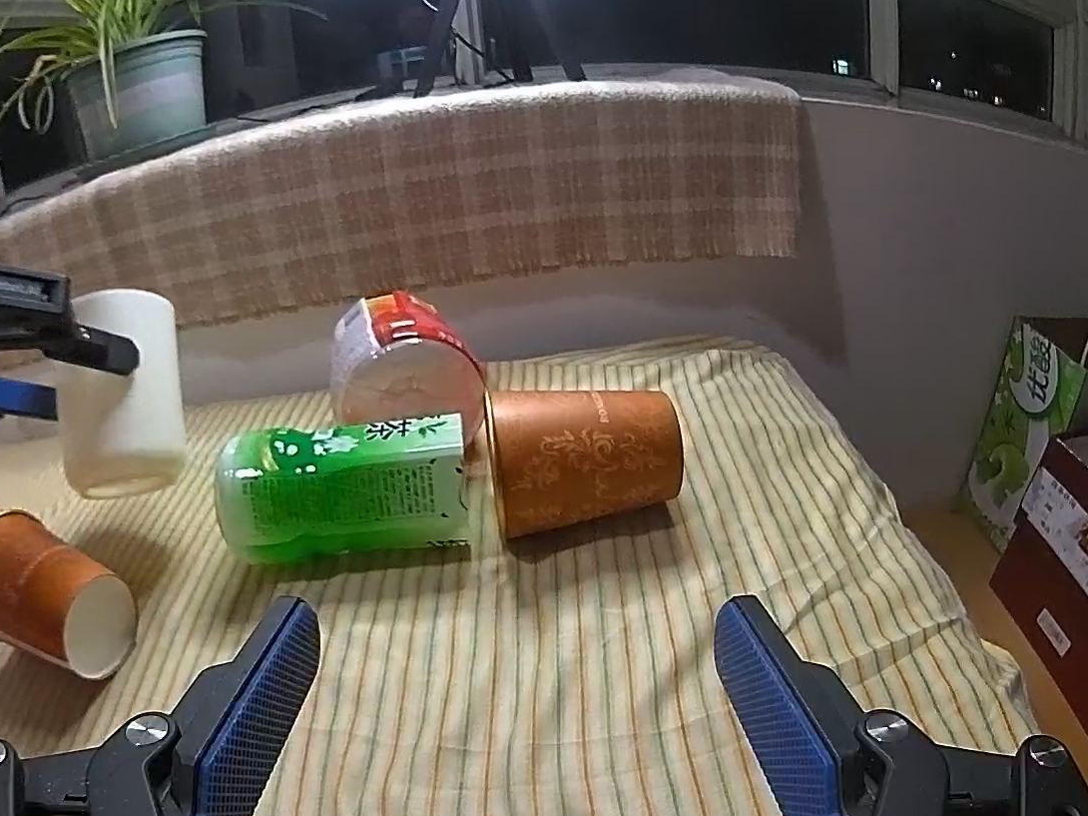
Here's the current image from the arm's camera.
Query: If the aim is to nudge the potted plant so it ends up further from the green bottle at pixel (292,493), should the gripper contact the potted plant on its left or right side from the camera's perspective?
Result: Right.
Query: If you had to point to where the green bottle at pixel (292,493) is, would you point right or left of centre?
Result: Left.
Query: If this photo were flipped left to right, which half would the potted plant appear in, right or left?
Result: Right.
